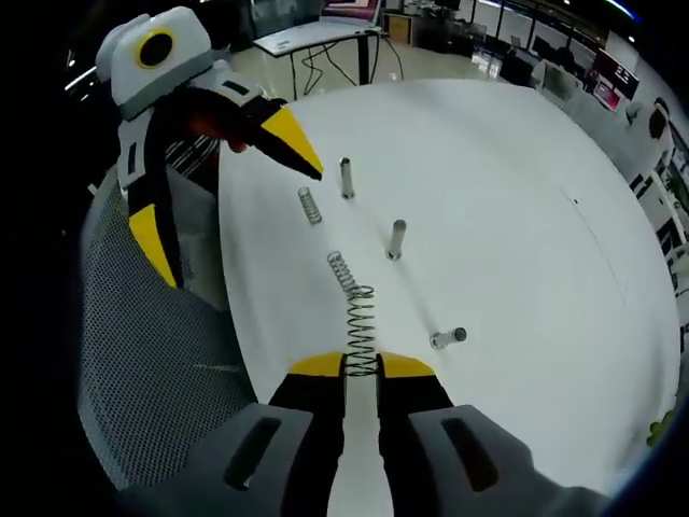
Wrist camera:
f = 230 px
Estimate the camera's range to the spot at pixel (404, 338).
20.4 cm.
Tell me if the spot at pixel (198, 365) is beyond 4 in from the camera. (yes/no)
Yes.
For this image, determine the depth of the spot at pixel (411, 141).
33.1 cm.
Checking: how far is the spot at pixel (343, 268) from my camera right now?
24.0 cm.
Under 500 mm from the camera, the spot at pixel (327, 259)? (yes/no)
Yes.
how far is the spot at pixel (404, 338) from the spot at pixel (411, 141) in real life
29.8 cm.
